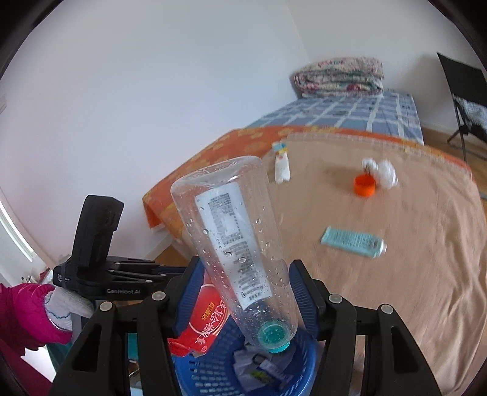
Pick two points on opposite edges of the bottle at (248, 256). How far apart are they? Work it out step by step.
Physical size ≈ 4.6 cm
Edge pixels: (207, 271), (281, 246)
Size in pixels = √((281 − 207)² + (271 − 246)²) = 78 px
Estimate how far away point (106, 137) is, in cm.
61.6
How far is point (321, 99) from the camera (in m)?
1.148
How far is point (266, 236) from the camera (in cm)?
10.3
